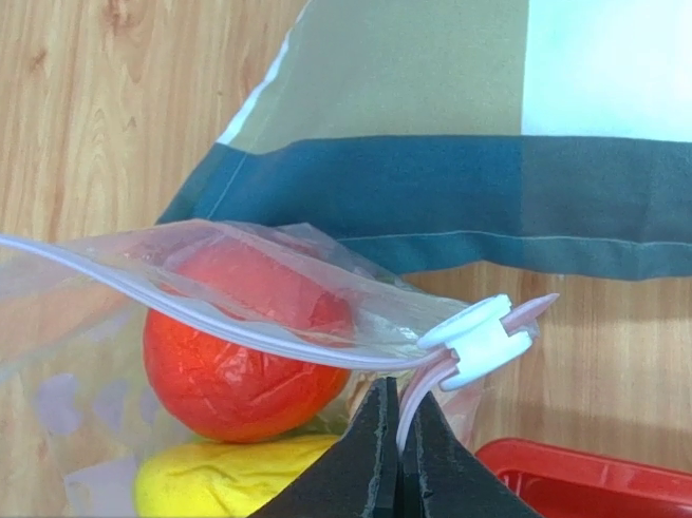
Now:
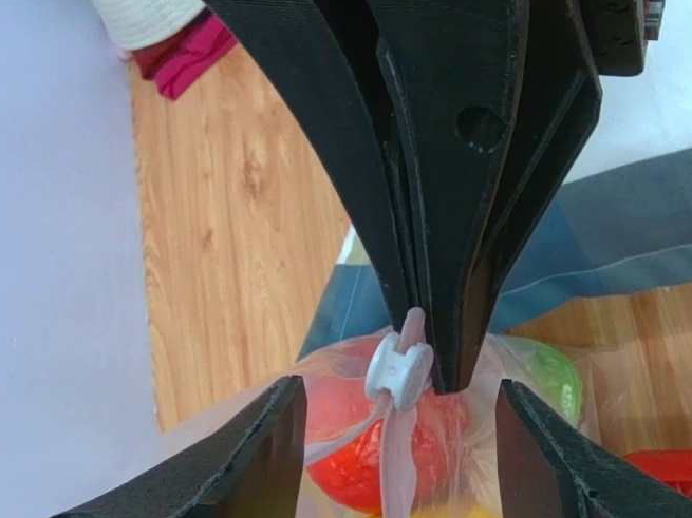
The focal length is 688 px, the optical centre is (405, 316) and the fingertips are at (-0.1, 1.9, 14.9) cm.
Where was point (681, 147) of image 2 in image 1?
[671, 138]
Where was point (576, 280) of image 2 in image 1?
[496, 242]
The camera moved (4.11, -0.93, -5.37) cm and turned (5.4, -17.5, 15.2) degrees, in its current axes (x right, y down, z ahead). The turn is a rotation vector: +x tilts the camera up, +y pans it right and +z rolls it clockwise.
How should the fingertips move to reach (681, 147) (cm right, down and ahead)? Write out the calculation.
Match in image 1: (671, 138)
Lens distortion: small
With the camera's turn undone = (671, 138) rotated by (-5.4, 17.5, -15.2) degrees = (879, 78)
Disparity in x = 879 - 681 = 198 px
Pixels from centre = 879 - 405 = 474 px
Depth = (focal length · move right - pixels from centre · move ahead) / disparity = (688 · 4.11 - 474 · (-5.37)) / 198 = (2827.68 - (-2545.38)) / 198 = 5373.06 / 198 = 27.1 cm
Right of the camera = (x - centre x) · depth / focal length = (681 - 405) · 27.1 / 688 = 10.9 cm
Down from the camera = (y - centre y) · depth / focal length = (147 - 316) · 27.1 / 688 = -6.7 cm
From the fingertips = (right, down, depth) - fingertips = (10.9, -6.7, 27.1) - (-0.1, 1.9, 14.9) = (11.0, -8.6, 12.2) cm
Between the fingers? no
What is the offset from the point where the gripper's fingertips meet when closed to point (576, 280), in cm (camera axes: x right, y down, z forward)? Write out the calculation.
Match in image 1: (496, 242)
Lens distortion: small
With the camera's turn undone = (496, 242) rotated by (-5.4, 17.5, -15.2) degrees = (705, 251)
Disparity in x = 705 - 576 = 129 px
Pixels from centre = 705 - 405 = 300 px
Depth = (focal length · move right - pixels from centre · move ahead) / disparity = (688 · 4.11 - 300 · (-5.37)) / 129 = (2827.68 - (-1611)) / 129 = 4438.68 / 129 = 34.4 cm
Right of the camera = (x - centre x) · depth / focal length = (576 - 405) · 34.4 / 688 = 8.5 cm
Down from the camera = (y - centre y) · depth / focal length = (280 - 316) · 34.4 / 688 = -1.8 cm
From the fingertips = (right, down, depth) - fingertips = (8.5, -1.8, 34.4) - (-0.1, 1.9, 14.9) = (8.6, -3.7, 19.5) cm
Between the fingers? no
